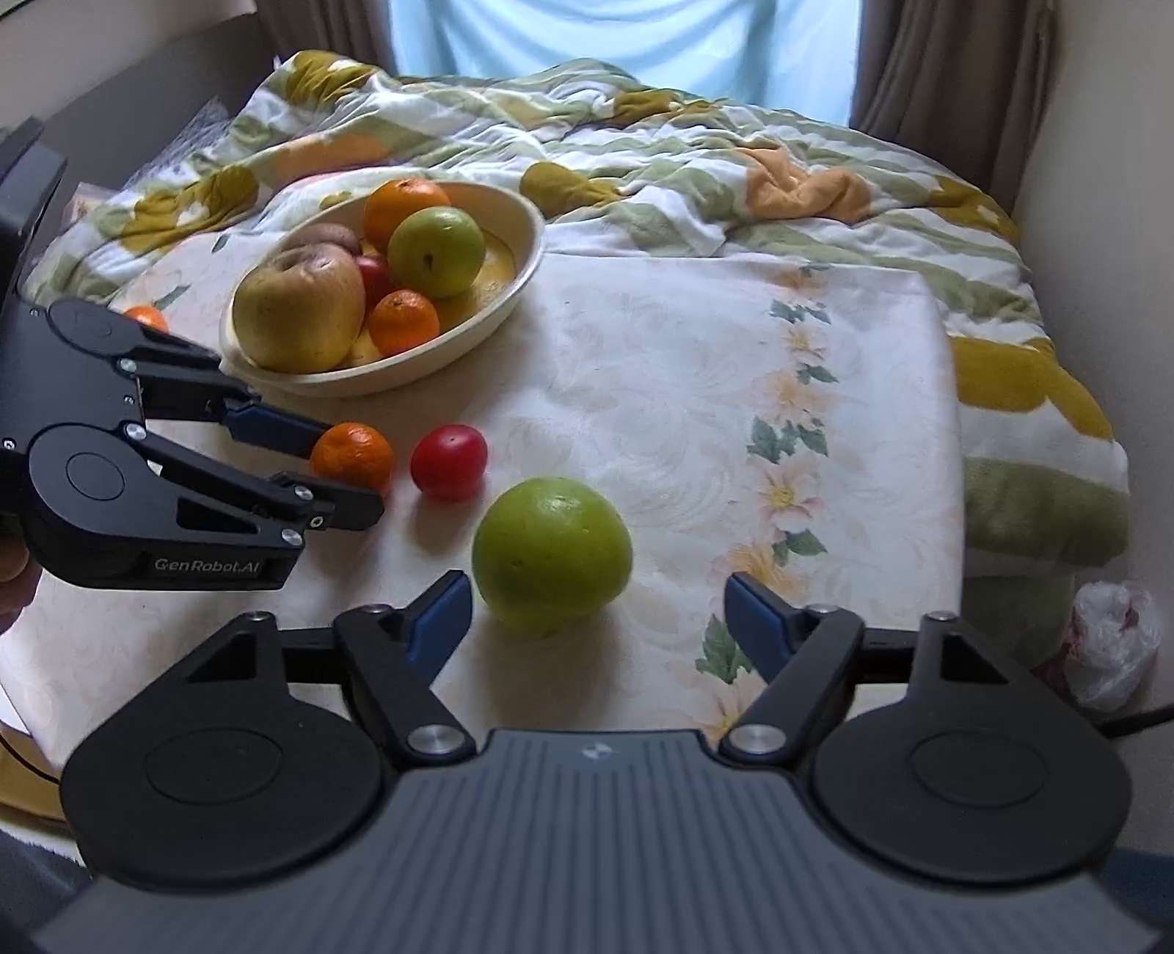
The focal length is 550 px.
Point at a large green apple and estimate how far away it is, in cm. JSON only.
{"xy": [551, 565], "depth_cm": 15.8}
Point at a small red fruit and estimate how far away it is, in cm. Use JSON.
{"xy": [450, 461], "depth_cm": 20.9}
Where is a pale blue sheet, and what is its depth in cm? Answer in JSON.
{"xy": [624, 37], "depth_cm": 113.8}
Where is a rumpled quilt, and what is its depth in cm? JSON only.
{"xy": [660, 139], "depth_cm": 85.2}
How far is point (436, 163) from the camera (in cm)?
81.6
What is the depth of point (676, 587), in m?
0.197
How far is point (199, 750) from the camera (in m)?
0.044
